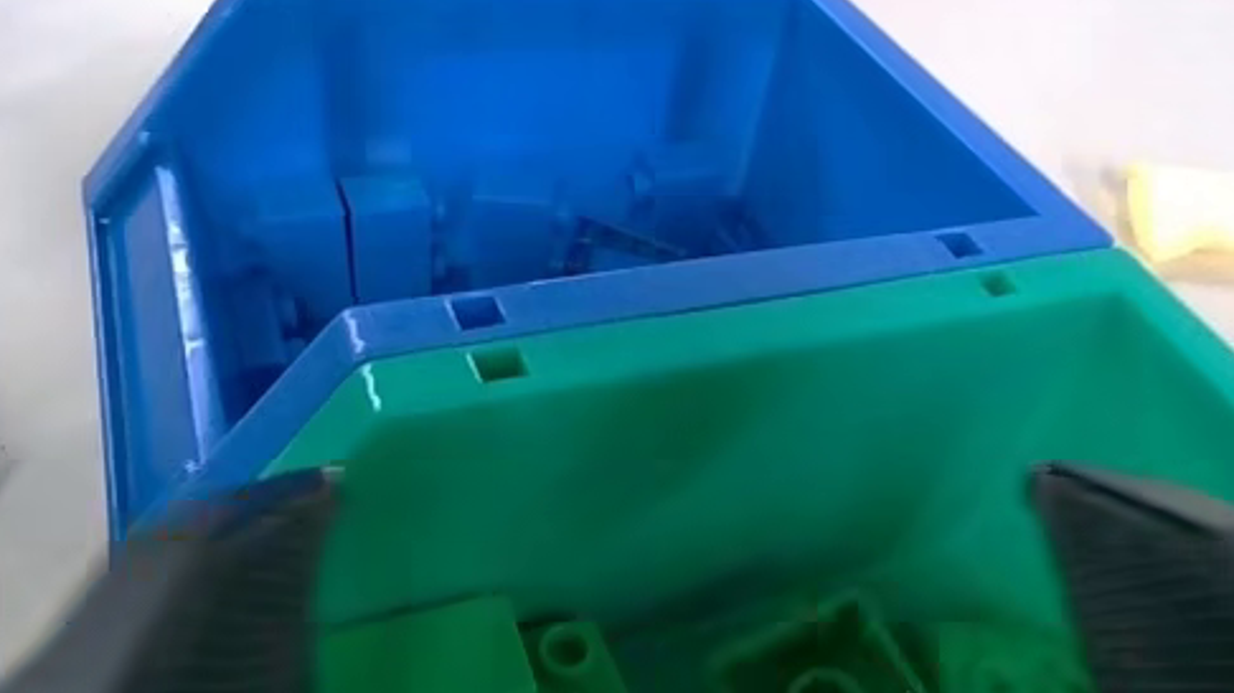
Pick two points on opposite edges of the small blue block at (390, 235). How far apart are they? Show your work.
Actual size ≈ 1.9 cm
Endpoints: (351, 241), (432, 230)
Apparent size = √((432 − 351)² + (241 − 230)²) = 82 px
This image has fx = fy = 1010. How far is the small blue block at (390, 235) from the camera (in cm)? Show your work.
Depth = focal length × actual size / apparent size = 1010 × 1.9 / 82 = 23.4 cm
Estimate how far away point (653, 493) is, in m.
0.167
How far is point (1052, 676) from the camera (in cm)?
18.4
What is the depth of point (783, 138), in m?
0.262
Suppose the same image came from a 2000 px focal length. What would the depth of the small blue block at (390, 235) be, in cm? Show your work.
Depth = focal length × actual size / apparent size = 2000 × 1.9 / 82 = 46.3 cm
